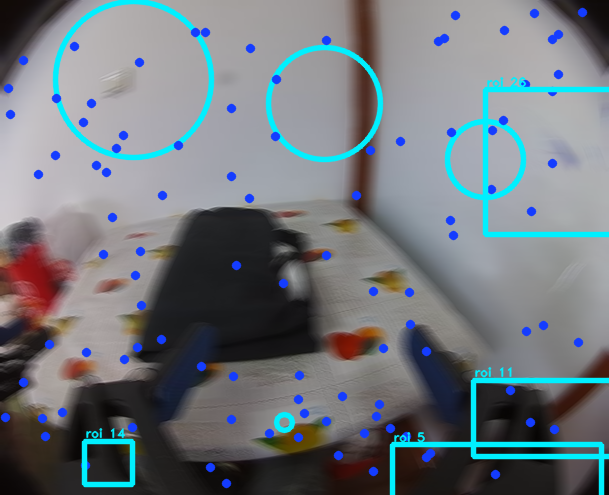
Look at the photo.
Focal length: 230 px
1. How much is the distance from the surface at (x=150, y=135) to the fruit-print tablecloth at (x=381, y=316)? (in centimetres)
Around 70.6 cm
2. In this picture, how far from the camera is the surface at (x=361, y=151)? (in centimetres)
Around 64.7 cm
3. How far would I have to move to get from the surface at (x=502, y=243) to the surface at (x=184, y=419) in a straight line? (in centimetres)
Around 55.5 cm
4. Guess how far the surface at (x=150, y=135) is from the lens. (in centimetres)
Around 45.5 cm
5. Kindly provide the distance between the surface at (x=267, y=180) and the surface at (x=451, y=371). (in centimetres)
Around 67.3 cm
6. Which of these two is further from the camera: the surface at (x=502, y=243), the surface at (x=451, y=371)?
The surface at (x=502, y=243)
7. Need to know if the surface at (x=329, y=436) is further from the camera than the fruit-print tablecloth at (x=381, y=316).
No
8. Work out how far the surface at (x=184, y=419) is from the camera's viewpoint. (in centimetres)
Around 21.1 cm
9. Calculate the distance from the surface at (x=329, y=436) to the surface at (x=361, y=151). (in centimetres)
Around 70.1 cm
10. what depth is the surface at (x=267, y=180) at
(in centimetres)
Around 65.5 cm
